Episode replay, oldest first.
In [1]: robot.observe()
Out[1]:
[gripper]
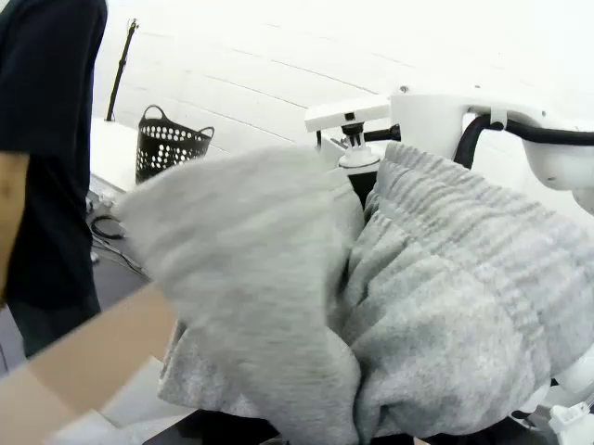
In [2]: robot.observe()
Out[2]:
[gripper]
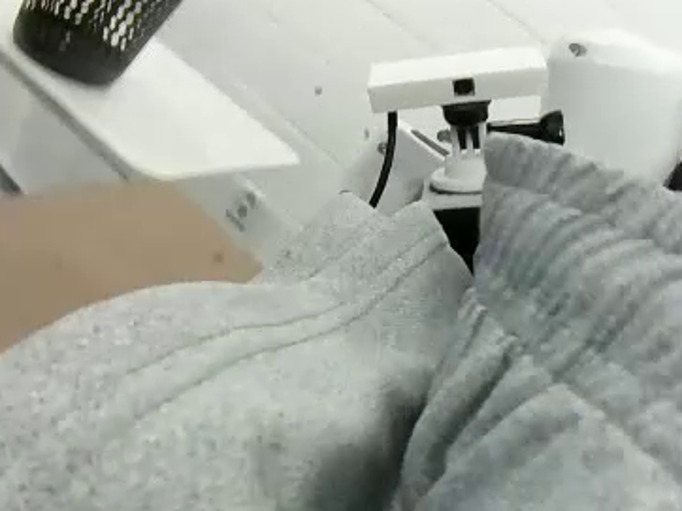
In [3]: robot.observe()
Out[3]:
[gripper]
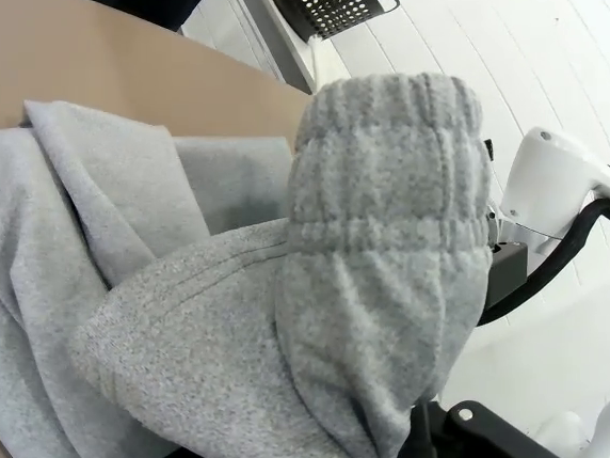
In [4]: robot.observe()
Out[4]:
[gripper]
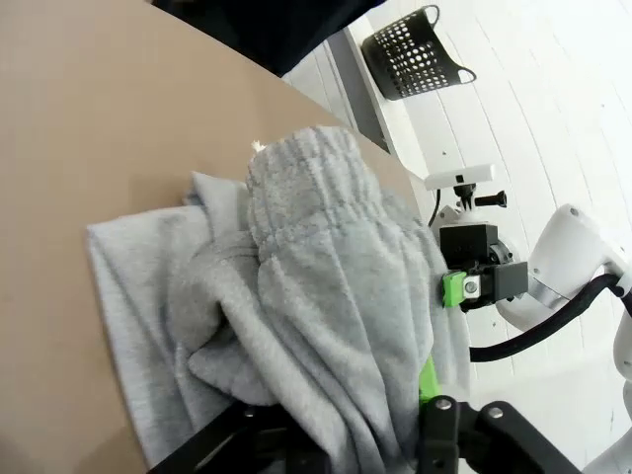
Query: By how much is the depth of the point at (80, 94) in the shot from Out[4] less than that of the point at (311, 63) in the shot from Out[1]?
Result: 5.1 ft
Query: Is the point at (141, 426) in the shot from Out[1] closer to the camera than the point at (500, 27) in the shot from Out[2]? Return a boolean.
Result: True
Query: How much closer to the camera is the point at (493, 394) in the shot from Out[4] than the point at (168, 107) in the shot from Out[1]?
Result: 1.0 ft
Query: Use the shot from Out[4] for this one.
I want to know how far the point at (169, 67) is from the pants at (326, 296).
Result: 0.5 ft
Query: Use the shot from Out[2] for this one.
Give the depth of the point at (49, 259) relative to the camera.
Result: 1.8 ft
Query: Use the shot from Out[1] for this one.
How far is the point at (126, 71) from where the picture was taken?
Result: 6.4 ft
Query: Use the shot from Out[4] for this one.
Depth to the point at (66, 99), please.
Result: 0.4 ft
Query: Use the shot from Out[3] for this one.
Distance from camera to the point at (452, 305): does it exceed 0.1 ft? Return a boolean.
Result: True
